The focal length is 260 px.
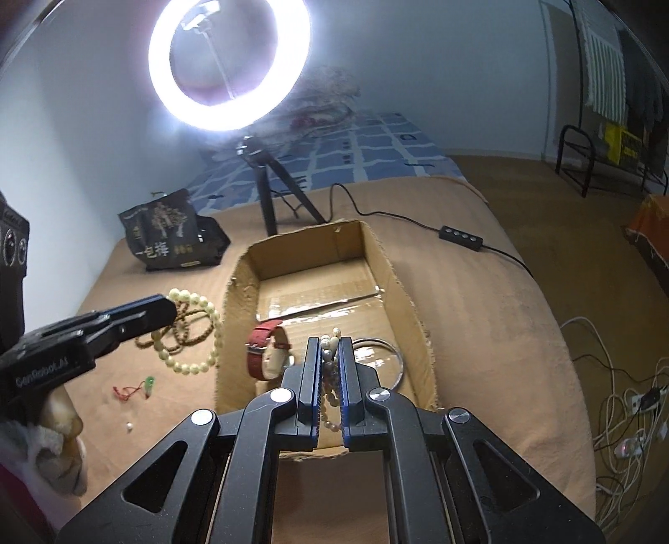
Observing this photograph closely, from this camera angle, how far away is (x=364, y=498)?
15.5 centimetres

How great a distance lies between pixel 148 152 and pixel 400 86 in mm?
1354

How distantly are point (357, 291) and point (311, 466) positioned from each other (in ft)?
0.669

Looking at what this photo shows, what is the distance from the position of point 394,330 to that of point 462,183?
0.404m

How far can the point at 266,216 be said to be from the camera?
14.65 inches

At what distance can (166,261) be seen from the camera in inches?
17.17

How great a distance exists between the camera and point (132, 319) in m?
0.110

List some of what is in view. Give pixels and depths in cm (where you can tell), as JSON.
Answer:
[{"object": "box", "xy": [412, 301]}, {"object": "power strip", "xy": [649, 399]}, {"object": "red-strapped watch", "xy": [269, 351], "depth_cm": 23.6}, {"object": "pearl strand", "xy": [330, 368]}, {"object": "metal bangle", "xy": [399, 356]}]

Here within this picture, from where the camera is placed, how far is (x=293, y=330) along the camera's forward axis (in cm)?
29.2

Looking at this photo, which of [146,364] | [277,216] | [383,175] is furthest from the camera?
[383,175]

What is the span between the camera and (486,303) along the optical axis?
266 millimetres

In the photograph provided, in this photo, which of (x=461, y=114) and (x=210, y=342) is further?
(x=461, y=114)

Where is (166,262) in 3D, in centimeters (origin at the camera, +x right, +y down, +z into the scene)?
(-32.5, -3.1, 43.8)

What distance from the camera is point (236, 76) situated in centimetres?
24.4

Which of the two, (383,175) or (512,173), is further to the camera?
(512,173)

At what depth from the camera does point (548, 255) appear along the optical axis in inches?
27.29

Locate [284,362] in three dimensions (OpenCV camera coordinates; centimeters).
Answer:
(-4.7, 8.8, 25.7)

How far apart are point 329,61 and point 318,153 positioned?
2.784 feet
